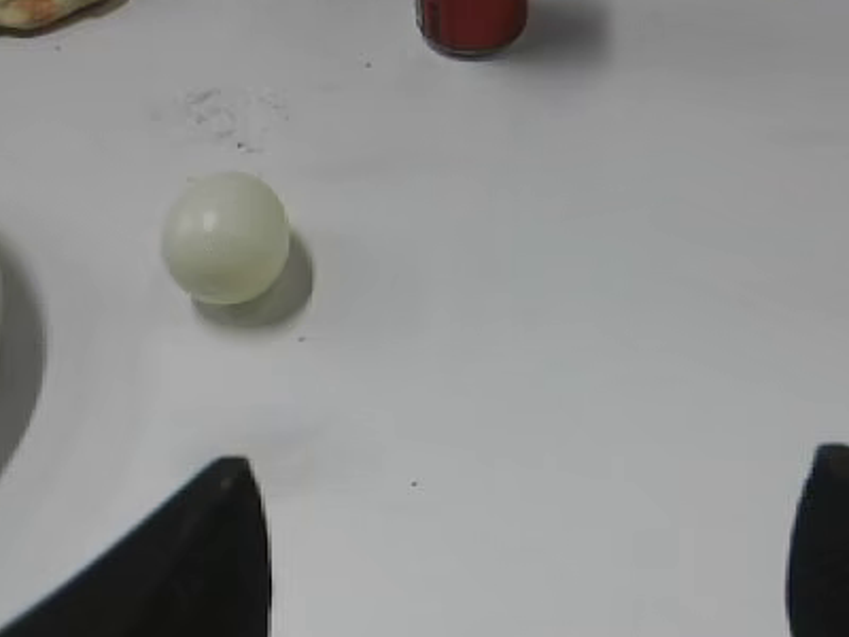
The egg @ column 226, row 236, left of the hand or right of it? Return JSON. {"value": "left"}
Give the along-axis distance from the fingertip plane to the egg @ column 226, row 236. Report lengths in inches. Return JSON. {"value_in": 10.6}
